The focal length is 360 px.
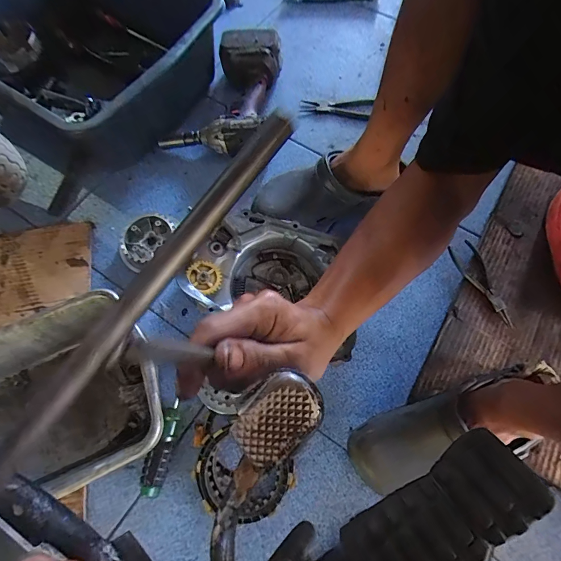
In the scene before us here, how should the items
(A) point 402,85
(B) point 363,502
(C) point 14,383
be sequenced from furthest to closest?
1. (C) point 14,383
2. (B) point 363,502
3. (A) point 402,85

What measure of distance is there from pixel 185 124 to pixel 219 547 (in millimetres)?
686

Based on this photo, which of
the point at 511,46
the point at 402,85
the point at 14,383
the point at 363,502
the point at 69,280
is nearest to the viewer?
the point at 511,46

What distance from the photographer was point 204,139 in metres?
0.641

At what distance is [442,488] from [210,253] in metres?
0.407

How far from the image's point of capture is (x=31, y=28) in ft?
2.316

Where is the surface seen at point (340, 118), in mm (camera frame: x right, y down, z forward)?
(116, -313, 696)

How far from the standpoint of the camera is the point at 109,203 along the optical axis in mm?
636

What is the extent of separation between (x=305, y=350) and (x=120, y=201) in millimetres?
539

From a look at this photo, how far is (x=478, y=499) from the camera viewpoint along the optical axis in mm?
172

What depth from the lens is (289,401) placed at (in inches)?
7.92

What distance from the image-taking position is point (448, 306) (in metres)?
0.551

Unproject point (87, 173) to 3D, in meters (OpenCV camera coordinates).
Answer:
(-0.359, -0.199, 0.668)

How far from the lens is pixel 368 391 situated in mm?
514

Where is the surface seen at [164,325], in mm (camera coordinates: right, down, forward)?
(-180, 70, 558)

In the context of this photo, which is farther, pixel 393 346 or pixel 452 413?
pixel 393 346

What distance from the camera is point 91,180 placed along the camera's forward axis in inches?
26.07

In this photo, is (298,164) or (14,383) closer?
(14,383)

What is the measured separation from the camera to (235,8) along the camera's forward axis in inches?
31.54

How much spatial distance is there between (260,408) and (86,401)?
421 mm

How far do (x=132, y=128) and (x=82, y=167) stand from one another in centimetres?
13.1

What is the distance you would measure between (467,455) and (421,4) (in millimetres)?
375

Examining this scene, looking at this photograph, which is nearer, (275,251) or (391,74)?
(391,74)
